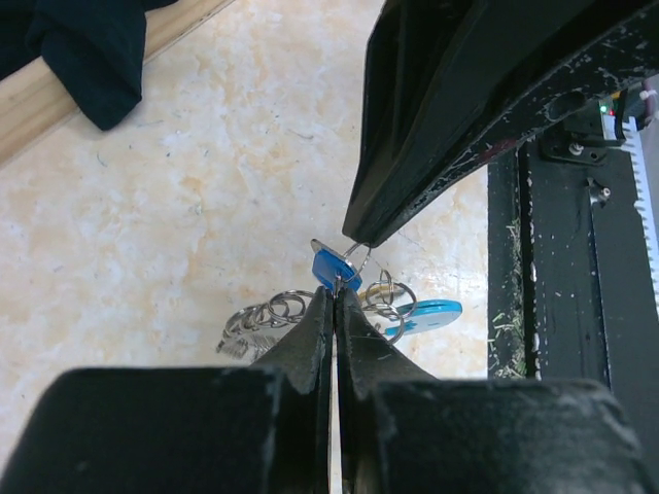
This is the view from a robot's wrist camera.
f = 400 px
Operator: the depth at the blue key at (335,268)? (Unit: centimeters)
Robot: It's about 15.2 centimetres away.
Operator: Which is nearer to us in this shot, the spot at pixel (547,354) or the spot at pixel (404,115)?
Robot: It's the spot at pixel (404,115).
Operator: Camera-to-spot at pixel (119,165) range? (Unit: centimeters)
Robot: Somewhere near 35.8 centimetres.
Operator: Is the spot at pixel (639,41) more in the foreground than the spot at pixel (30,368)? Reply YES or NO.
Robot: YES.
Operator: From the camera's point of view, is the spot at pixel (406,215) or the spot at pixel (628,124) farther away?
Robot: The spot at pixel (628,124) is farther.
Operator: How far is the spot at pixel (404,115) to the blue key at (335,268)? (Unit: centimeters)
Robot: About 5.9 centimetres, straight-line.
